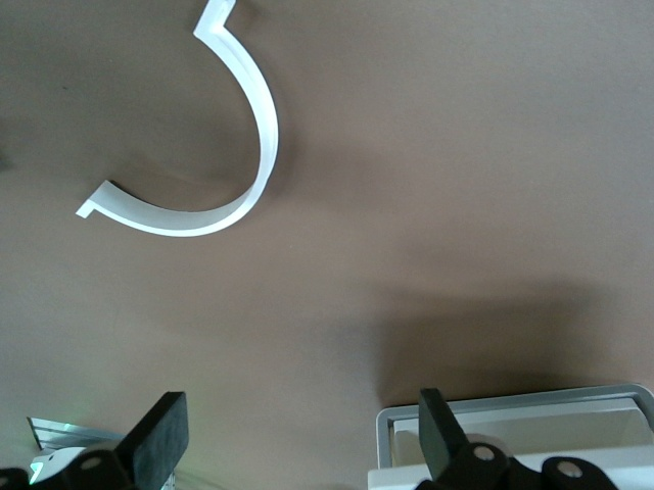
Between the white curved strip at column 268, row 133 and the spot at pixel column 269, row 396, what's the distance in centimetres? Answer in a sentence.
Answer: My estimate is 32.5 cm.
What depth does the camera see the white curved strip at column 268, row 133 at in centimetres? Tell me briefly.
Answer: 25.9 cm.
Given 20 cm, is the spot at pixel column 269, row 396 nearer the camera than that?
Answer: Nope
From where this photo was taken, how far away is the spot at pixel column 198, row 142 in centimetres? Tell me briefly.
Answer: Around 27.8 cm.
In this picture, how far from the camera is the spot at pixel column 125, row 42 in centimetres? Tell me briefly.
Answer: Roughly 24.1 cm.
